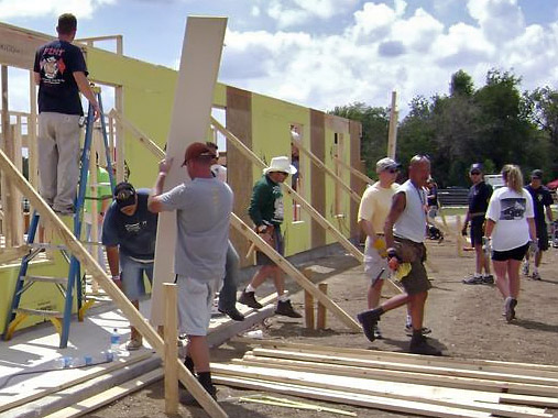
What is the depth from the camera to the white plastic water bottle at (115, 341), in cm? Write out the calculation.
Edge pixels: (116, 327), (114, 355)
Real span parallel to the image plane ≈ 23.9 cm
Span in pixels = √((116 − 114)² + (355 − 327)²) = 28 px
Focal length ≈ 690 px
Depth = focal length × real span / span in pixels = 690 × 23.9 / 28 = 589.0 cm
